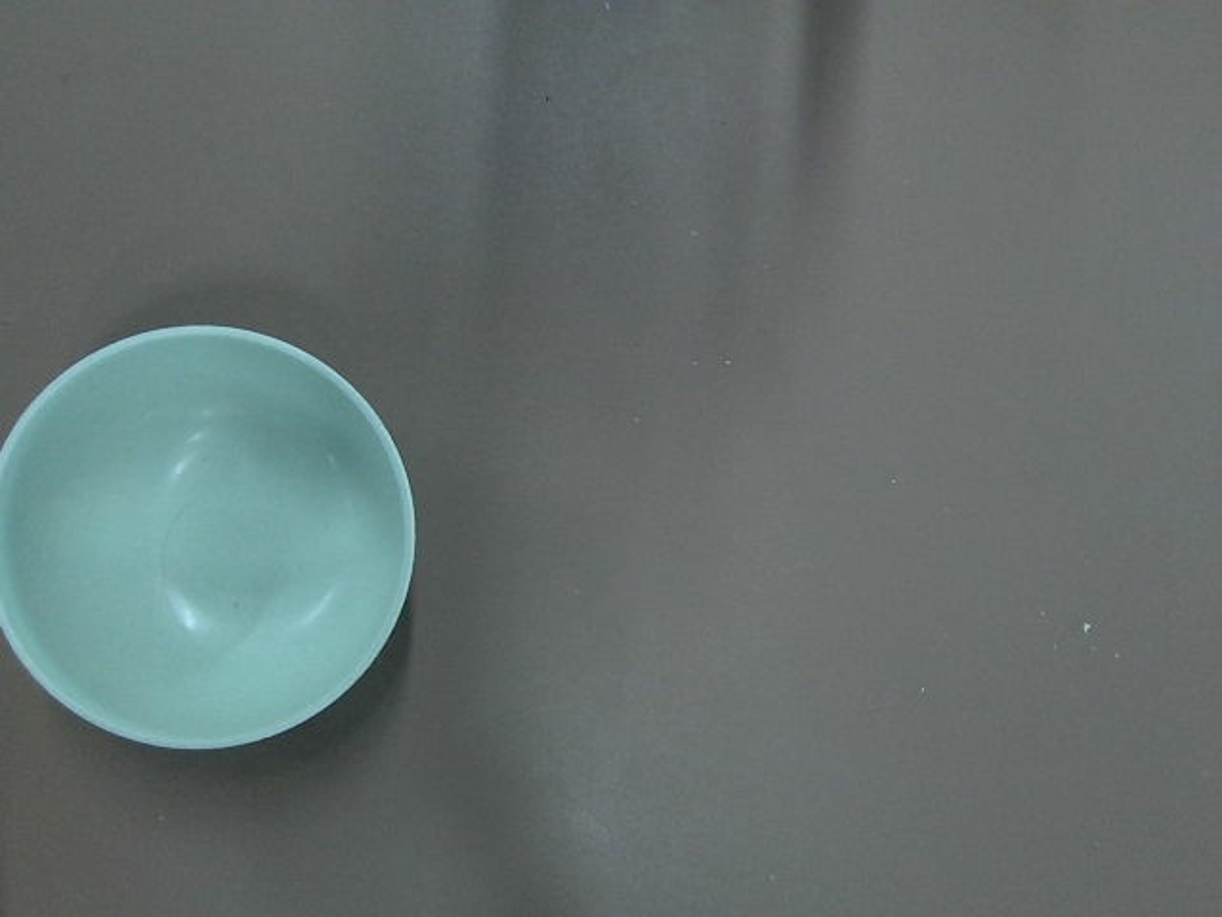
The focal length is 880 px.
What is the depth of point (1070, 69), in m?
0.363
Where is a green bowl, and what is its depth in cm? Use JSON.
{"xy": [210, 526], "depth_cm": 33.0}
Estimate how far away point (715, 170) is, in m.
0.351
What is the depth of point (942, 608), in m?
0.356
